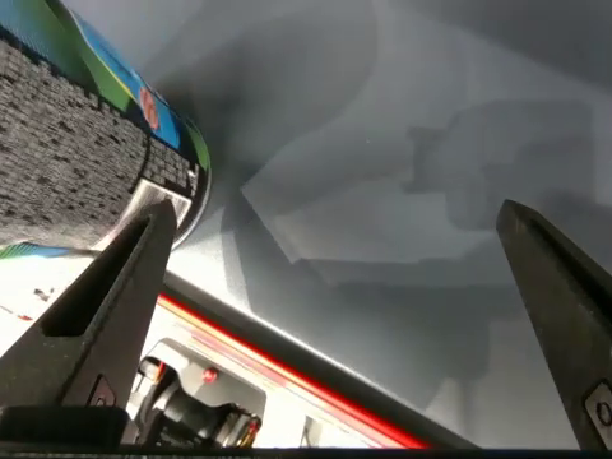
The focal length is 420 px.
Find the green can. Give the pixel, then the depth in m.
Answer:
[36, 140], 0.088 m

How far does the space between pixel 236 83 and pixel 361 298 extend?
99mm

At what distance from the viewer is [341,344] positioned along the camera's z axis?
150 millimetres

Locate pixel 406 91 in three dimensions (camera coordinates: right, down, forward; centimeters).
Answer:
(3.8, -5.2, 15.8)

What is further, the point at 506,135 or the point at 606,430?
the point at 506,135

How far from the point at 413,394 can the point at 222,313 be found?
77 mm

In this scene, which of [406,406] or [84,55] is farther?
[406,406]

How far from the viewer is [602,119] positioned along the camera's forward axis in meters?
0.15

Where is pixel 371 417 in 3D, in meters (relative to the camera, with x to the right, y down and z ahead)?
(0.024, 0.068, 0.150)

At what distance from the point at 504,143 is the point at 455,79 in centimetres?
3.0

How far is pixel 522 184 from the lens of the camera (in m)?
0.15

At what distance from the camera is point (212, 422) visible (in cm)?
81.4

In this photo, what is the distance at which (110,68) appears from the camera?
0.11 metres

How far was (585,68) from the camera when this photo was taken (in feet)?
0.51

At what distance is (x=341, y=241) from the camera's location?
0.502 ft

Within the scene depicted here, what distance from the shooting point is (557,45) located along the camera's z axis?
0.16 meters

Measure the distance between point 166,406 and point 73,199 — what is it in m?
0.84

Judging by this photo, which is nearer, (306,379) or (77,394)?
(77,394)
